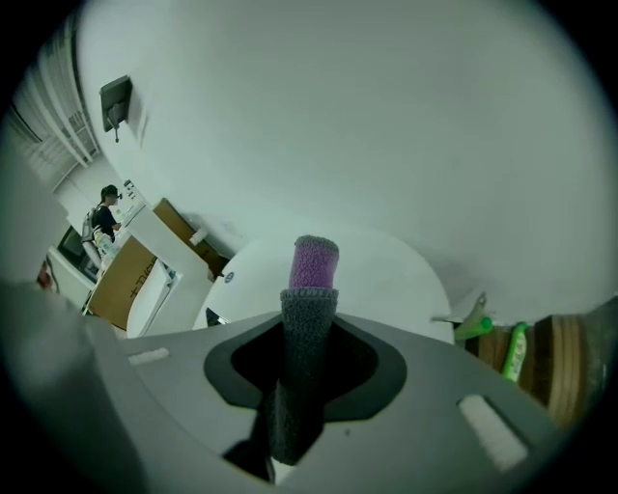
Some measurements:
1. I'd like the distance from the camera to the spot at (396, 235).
208 millimeters
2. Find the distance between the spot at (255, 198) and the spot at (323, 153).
187 millimeters
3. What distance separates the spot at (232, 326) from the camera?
73 millimeters
